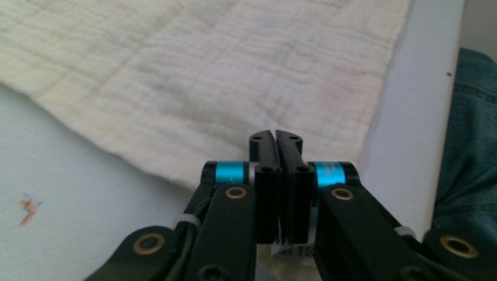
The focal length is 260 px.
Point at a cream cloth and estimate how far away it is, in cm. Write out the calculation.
Location: (168, 76)
Opposite edges: (26, 94), (379, 94)
Apparent size = 379 - 26 = 353 px
True size: about 19.2 cm
Distance from the camera = focal length * true size / apparent size = 260 * 19.2 / 353 = 14.1 cm
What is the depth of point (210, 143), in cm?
12.4
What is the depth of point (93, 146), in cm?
12.0
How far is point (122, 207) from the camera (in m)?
0.107
